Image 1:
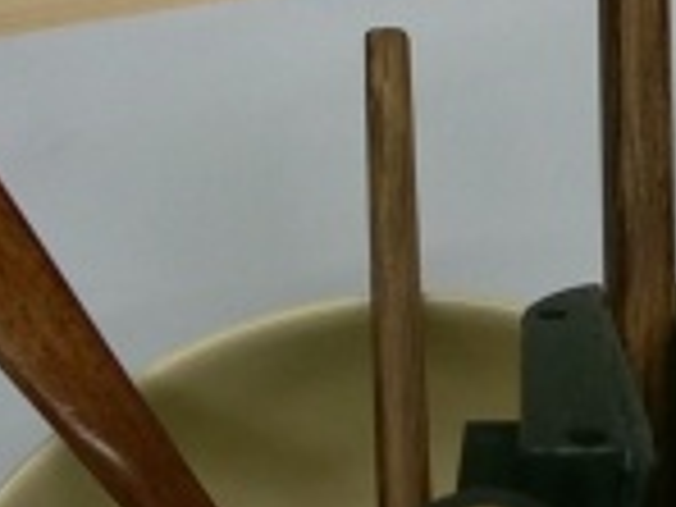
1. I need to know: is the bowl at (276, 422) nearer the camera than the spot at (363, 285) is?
Yep
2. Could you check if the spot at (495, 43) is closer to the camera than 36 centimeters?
Yep
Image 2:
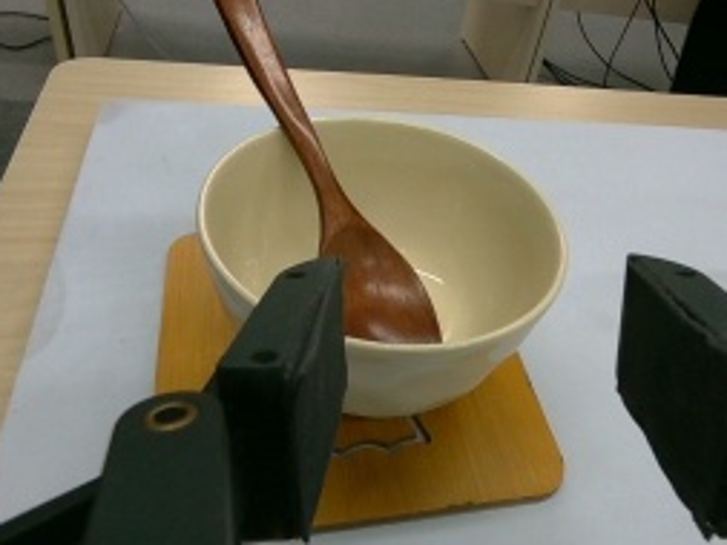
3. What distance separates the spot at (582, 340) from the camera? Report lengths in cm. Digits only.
26.9
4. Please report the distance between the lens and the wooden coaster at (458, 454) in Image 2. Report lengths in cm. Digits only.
21.7
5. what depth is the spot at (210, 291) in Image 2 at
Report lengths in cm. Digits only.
26.4
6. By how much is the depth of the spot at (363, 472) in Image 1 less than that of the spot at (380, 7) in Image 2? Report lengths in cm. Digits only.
224.3
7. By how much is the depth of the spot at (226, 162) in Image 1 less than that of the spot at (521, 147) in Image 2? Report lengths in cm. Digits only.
14.5
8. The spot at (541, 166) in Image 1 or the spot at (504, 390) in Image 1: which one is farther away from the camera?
spot at (541, 166) in Image 1
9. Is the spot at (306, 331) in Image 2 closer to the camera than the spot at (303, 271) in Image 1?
Yep
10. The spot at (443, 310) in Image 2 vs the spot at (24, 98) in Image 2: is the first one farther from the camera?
Nope
